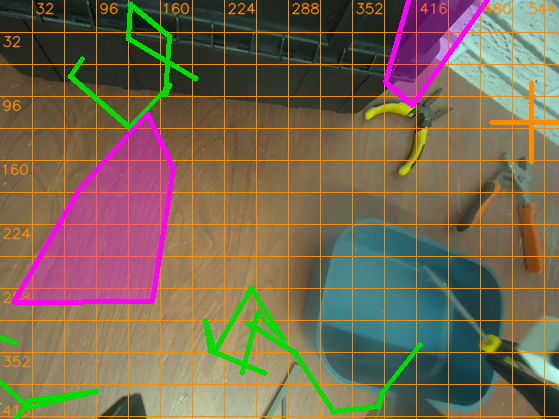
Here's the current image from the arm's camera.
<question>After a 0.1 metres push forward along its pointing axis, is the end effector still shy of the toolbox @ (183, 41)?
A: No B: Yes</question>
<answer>B: Yes</answer>
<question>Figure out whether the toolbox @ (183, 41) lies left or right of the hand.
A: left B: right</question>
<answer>A: left</answer>
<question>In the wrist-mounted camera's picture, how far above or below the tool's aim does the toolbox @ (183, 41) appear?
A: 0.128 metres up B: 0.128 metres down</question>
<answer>A: 0.128 metres up</answer>
